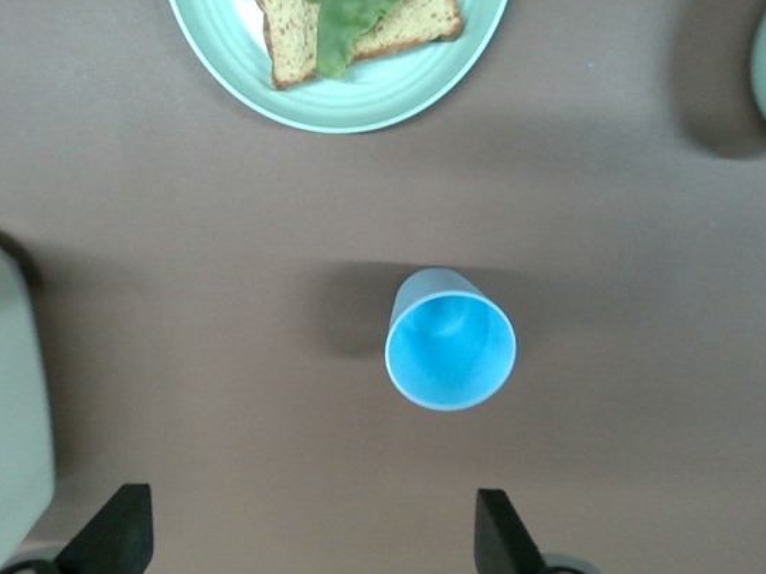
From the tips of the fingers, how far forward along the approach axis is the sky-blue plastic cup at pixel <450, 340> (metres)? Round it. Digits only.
0.24
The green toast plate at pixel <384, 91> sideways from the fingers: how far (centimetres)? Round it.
right by 3
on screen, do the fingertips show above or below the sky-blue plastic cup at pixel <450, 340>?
below
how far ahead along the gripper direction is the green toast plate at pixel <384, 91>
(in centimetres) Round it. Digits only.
20
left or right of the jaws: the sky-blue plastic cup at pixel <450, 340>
right
